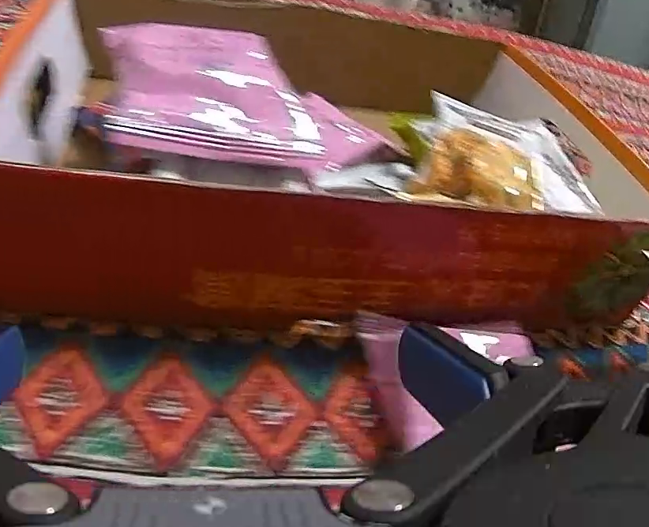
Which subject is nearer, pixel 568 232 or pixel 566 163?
pixel 568 232

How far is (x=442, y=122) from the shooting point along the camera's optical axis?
0.269m

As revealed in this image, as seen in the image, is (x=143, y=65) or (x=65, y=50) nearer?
(x=143, y=65)

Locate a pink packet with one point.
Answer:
(387, 368)

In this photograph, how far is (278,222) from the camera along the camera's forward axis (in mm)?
192

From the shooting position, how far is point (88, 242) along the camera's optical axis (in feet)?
0.605

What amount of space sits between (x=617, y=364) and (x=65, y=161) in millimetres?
301

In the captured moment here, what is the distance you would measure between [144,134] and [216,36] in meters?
0.075

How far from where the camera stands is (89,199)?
0.172m

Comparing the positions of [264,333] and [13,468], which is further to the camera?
[264,333]

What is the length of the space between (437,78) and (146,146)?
0.290m

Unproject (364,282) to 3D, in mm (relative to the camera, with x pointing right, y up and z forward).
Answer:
(15, -7, 221)

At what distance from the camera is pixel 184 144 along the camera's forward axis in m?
0.194

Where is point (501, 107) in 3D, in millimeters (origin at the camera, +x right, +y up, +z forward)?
(134, 109, 412)

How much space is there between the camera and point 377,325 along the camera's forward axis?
23.0 cm

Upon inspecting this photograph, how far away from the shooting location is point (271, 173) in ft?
0.704

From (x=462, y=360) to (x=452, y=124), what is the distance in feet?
0.580

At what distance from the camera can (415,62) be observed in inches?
15.95
